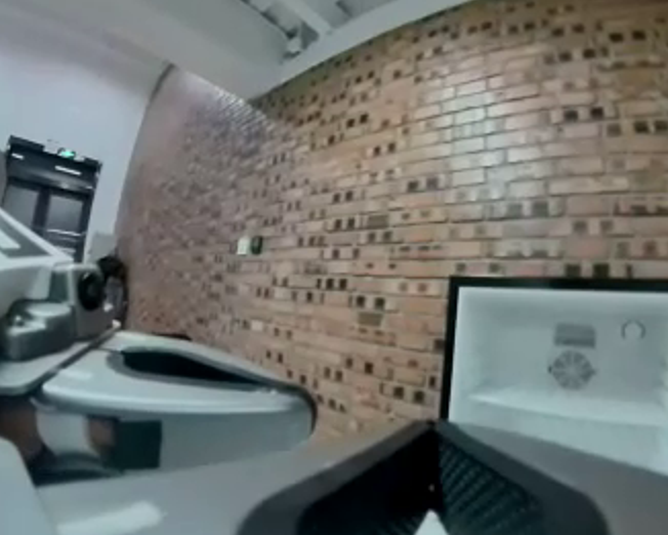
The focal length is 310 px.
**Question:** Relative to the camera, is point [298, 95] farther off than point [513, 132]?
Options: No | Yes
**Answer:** Yes

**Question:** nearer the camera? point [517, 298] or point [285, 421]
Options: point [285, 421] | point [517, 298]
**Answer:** point [285, 421]

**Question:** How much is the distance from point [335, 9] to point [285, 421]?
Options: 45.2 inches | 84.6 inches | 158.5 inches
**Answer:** 84.6 inches

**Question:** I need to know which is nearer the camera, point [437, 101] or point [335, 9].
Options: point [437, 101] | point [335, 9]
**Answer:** point [437, 101]

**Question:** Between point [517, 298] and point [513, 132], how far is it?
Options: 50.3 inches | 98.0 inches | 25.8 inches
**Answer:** 25.8 inches

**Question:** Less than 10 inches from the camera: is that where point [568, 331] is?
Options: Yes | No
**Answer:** No

